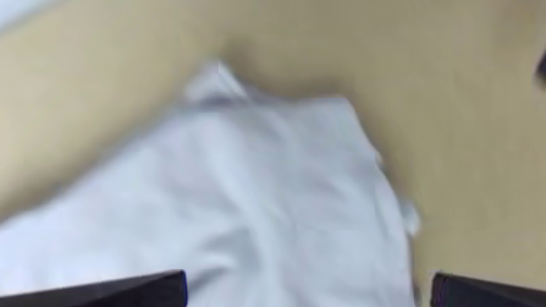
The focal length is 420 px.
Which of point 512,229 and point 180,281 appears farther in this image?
point 512,229

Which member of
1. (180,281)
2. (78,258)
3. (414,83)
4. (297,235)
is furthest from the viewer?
(414,83)

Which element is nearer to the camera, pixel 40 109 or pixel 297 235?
pixel 297 235

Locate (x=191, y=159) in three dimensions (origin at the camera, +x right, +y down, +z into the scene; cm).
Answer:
(-4.8, 0.3, 24.6)

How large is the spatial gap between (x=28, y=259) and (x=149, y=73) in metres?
0.16

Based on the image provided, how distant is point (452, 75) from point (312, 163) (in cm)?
17.0

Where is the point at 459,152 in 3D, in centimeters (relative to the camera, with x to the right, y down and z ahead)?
(14.9, -0.2, 31.6)

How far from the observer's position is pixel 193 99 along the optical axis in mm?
272

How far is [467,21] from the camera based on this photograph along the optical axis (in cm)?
36.4

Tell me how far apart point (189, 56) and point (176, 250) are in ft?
0.50

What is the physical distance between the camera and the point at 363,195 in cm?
26.9

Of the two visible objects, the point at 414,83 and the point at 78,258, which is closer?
the point at 78,258

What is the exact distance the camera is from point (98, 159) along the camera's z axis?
0.28m

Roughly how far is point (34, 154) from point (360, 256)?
241 millimetres

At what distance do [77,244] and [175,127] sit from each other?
0.295 ft

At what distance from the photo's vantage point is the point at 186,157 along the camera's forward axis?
0.25 m

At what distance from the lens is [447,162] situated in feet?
1.02

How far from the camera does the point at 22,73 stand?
0.29m

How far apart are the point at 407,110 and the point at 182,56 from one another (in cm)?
17.9

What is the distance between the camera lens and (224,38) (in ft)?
1.06

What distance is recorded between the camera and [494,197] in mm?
307

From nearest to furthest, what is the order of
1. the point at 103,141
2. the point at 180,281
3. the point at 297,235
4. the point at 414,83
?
the point at 180,281 < the point at 297,235 < the point at 103,141 < the point at 414,83

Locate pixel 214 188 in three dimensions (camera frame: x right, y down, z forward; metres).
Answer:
(-0.034, 0.020, 0.243)
